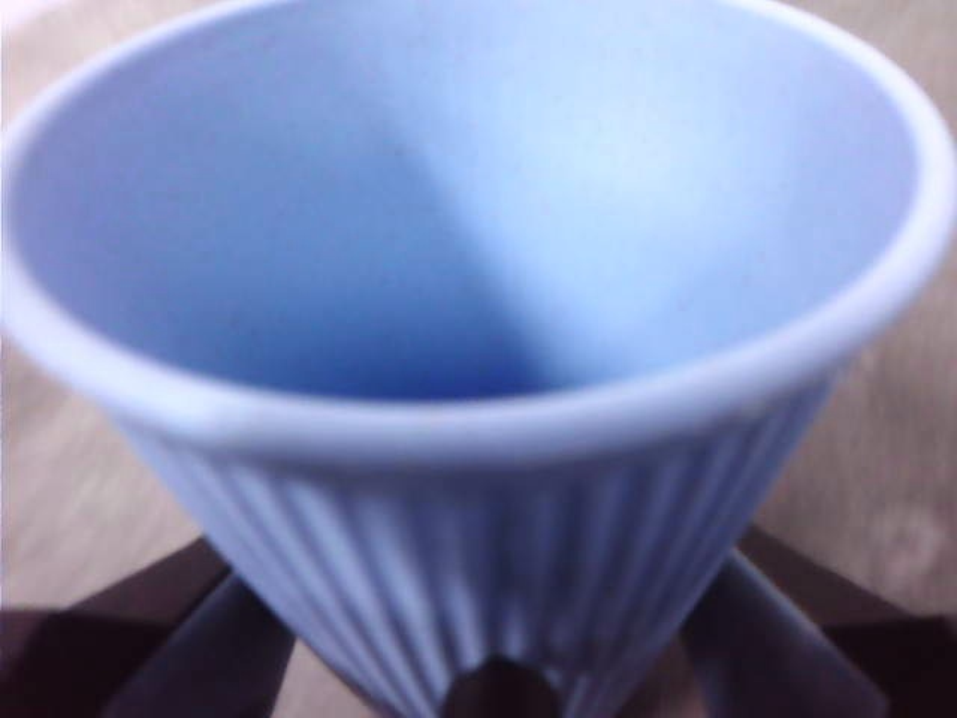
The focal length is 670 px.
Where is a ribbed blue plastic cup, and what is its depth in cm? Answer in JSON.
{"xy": [470, 302], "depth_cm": 11.7}
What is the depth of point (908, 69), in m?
0.25
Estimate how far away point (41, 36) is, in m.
0.55
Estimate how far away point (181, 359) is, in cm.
8.1
